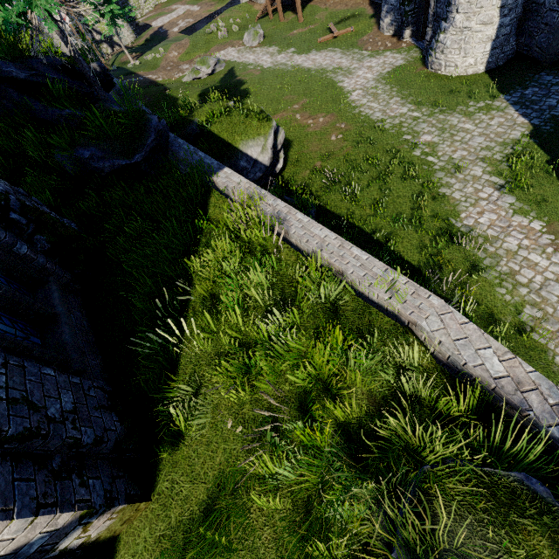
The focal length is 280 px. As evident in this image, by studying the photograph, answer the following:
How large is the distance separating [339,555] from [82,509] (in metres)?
2.51

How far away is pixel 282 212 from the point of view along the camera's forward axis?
5934mm

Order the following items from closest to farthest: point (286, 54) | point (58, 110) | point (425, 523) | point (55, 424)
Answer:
point (425, 523)
point (55, 424)
point (58, 110)
point (286, 54)

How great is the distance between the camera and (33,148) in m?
7.56

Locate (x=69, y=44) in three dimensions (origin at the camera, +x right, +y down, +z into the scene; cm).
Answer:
(-558, -625, 742)

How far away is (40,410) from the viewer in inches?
108

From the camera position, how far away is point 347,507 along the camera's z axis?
293 centimetres

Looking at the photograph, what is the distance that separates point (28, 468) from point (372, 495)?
3.17m

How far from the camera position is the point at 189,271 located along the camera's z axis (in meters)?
5.59

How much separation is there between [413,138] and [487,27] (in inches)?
273

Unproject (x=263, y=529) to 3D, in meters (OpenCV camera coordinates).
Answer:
(-0.18, 2.75, 3.08)

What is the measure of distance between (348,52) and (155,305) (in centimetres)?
2501

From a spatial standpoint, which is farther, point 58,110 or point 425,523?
point 58,110

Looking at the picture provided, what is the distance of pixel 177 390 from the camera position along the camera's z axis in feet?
13.9

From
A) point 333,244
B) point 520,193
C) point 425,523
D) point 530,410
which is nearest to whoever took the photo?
point 425,523

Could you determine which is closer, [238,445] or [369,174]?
[238,445]

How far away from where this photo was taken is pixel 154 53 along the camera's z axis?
1323 inches

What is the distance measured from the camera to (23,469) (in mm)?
2412

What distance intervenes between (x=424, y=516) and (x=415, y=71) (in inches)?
873

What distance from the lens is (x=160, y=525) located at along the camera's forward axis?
10.9 ft

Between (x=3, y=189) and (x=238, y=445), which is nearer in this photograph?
(x=238, y=445)

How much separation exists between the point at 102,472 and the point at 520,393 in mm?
4787

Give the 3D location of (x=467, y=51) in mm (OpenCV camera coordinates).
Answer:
(10028, -12122, 14891)
